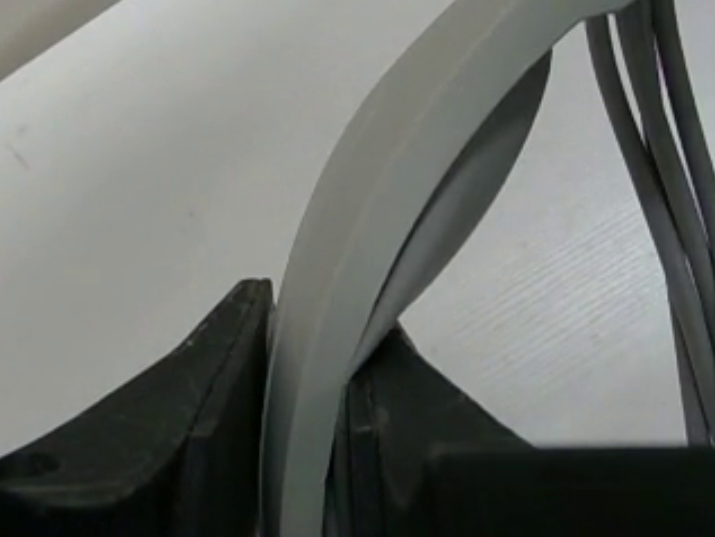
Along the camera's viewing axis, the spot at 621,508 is 3.3 cm out.
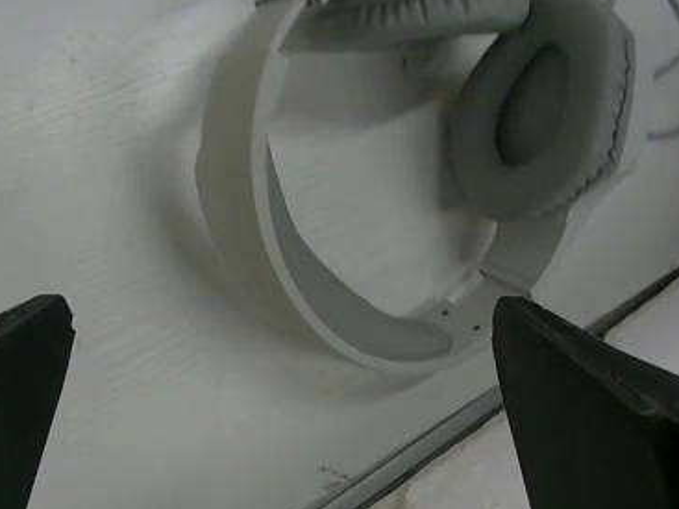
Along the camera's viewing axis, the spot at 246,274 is 29.7 cm out.
